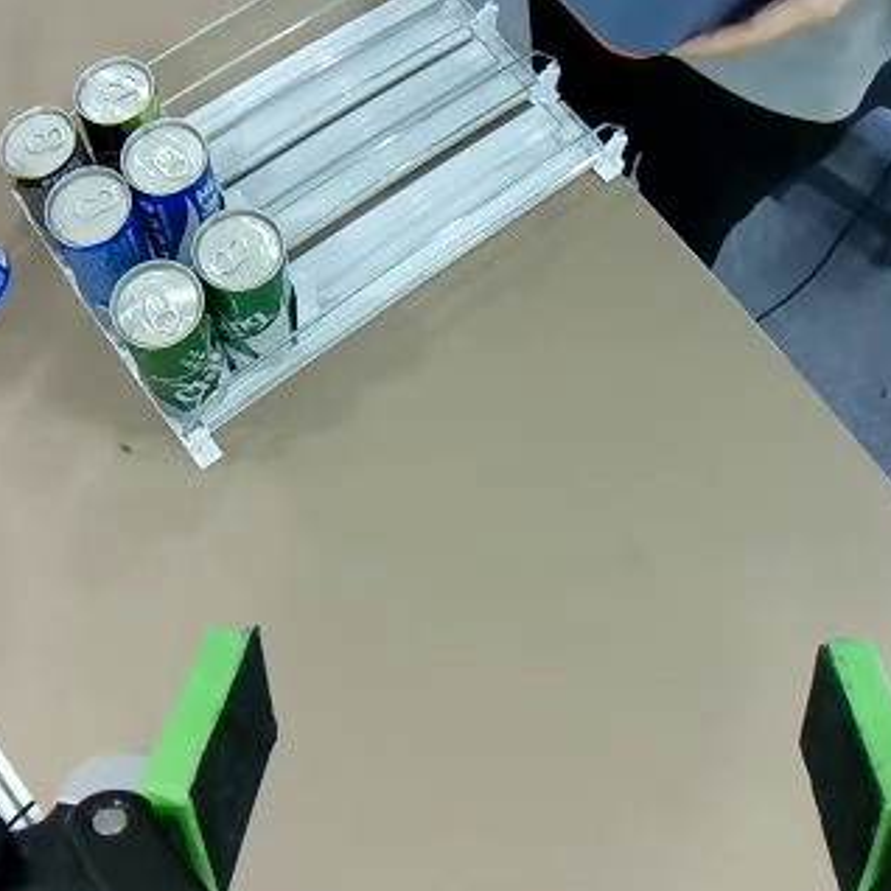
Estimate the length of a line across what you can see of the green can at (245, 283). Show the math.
Real size ≈ 4.7 cm
Edges: (209, 298), (288, 267)
Size in pixels = √((288 - 209)² + (298 - 267)²) = 85 px
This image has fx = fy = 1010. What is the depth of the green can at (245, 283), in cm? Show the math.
Distance from the camera = focal length × real size / size in pixels = 1010 × 4.7 / 85 = 55.8 cm
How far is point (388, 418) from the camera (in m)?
0.663
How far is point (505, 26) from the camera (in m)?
1.854
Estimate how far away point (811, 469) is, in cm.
69.6
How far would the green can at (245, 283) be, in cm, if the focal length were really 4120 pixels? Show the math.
Distance from the camera = focal length × real size / size in pixels = 4120 × 4.7 / 85 = 227.8 cm
